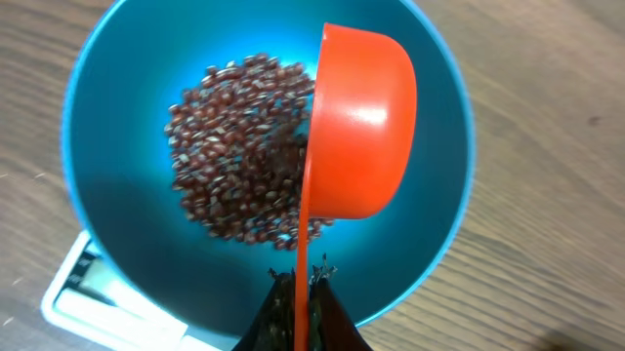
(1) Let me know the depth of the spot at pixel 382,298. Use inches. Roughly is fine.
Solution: Approximately 5 inches.
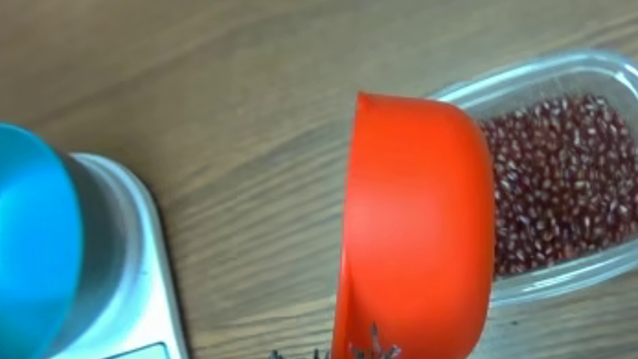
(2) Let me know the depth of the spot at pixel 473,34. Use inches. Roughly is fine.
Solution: Approximately 16 inches.
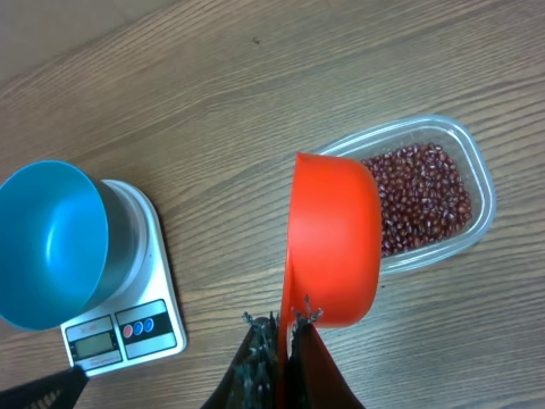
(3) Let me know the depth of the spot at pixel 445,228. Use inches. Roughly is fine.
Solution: Approximately 12 inches.
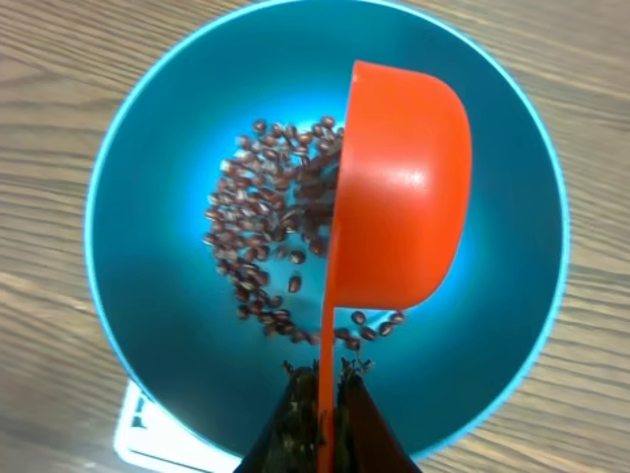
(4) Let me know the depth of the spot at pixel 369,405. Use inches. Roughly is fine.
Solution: Approximately 3 inches.
